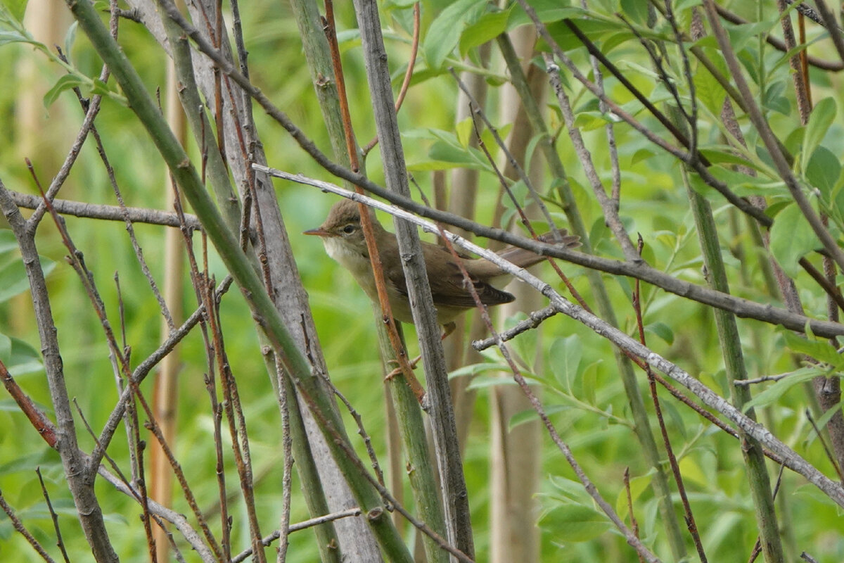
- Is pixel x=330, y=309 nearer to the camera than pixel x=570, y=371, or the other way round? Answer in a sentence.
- When pixel x=570, y=371 and pixel x=330, y=309 are compared by distance to the camera, the closer is pixel x=570, y=371.
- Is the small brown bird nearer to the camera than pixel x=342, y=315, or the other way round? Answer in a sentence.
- When pixel x=342, y=315 and the small brown bird are compared by distance to the camera, the closer is the small brown bird.
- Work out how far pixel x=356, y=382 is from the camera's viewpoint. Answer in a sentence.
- Seen from the camera, pixel x=356, y=382 lies at a depth of 0.799 metres.
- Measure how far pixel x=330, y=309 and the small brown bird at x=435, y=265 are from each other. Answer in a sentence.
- distance from pixel x=330, y=309 to the small brown bird at x=435, y=265 is roughly 0.188 metres
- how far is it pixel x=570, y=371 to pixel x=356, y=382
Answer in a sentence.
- The distance from pixel x=570, y=371 to pixel x=356, y=382 is 0.370 metres.
